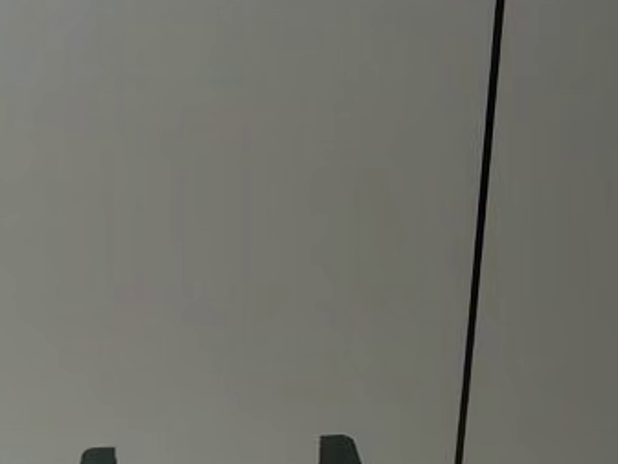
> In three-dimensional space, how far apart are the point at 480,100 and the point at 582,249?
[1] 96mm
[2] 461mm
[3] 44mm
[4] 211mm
[1] 96mm
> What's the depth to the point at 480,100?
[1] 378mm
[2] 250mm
[1] 378mm
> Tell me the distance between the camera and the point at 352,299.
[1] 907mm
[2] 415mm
[2] 415mm
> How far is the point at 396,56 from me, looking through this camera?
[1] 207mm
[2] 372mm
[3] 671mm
[2] 372mm
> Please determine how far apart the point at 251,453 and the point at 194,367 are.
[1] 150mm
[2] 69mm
[2] 69mm
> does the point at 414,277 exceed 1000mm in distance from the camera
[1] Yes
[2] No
[2] No
